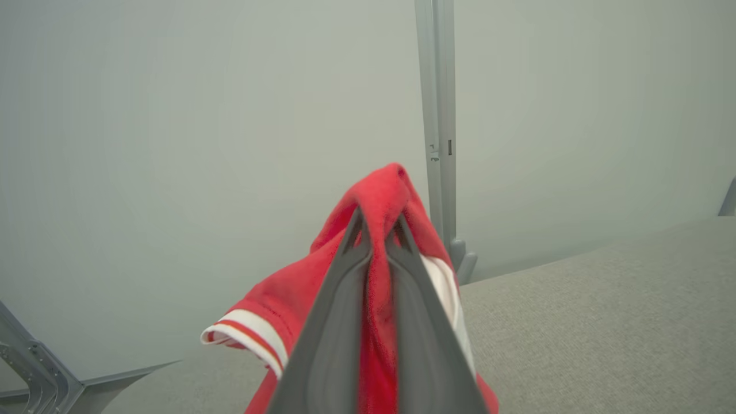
- the spot at pixel column 243, row 34 depth from viewpoint: 391 mm
- closest between the spot at pixel column 671, row 352 and the spot at pixel column 413, row 31: The spot at pixel column 671, row 352
- camera depth of the spot at pixel column 394, row 84: 463 mm
- true distance the spot at pixel column 498, row 51 to the spot at pixel column 243, row 34: 392 mm
- the spot at pixel column 671, row 352 ↔ the spot at pixel column 413, row 31 distance: 505 mm
